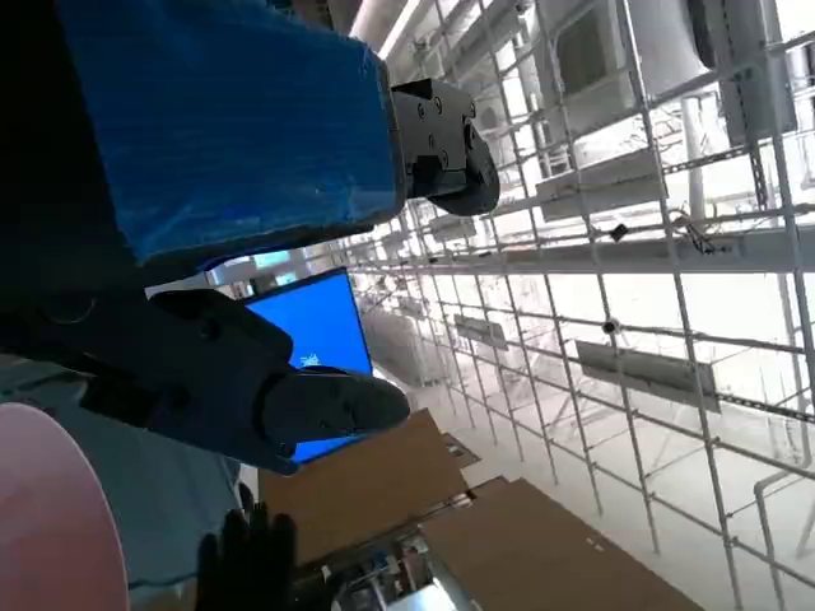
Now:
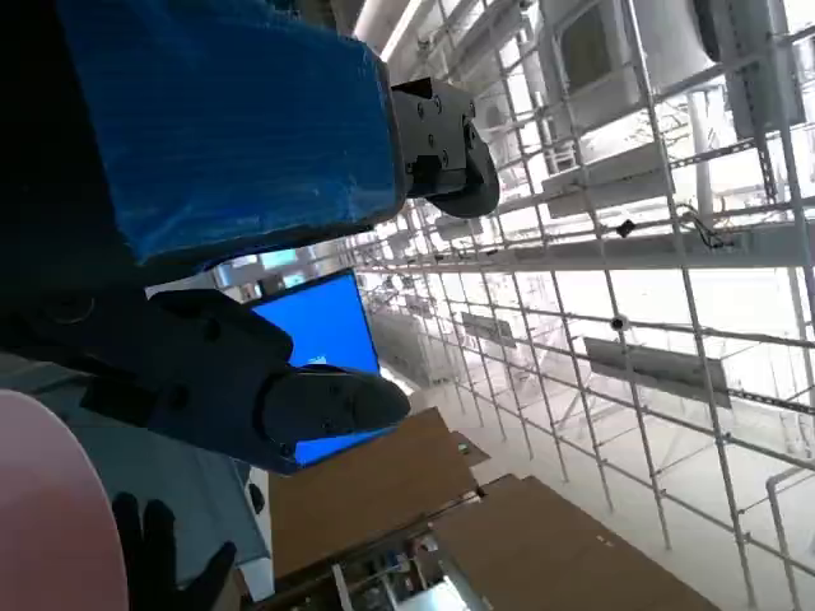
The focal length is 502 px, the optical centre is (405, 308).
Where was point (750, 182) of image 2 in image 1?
[742, 189]
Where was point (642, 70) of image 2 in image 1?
[637, 75]
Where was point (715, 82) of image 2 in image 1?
[708, 88]
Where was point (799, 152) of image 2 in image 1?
[790, 159]
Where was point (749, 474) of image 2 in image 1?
[737, 478]
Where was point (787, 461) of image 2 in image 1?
[775, 466]
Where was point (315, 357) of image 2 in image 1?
[306, 355]
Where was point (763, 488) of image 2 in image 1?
[751, 492]
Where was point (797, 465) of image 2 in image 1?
[785, 470]
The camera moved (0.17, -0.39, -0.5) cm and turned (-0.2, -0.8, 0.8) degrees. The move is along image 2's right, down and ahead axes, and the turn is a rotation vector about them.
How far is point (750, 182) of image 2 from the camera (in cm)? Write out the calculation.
In image 1: (742, 189)
Lens distortion: small
With the camera's turn undone = (742, 189) rotated by (0.2, 0.8, -0.8) degrees = (751, 181)
Shift in x = 751 - 750 = 1 px, too small to triangulate
Depth by eye ≈ 231.2 cm
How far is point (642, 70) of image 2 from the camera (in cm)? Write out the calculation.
In image 1: (637, 75)
Lens distortion: small
With the camera's turn undone = (637, 75) rotated by (0.2, 0.8, -0.8) degrees = (643, 68)
Shift in y = 68 - 70 = -2 px, too small to triangulate
Depth by eye ≈ 261.7 cm
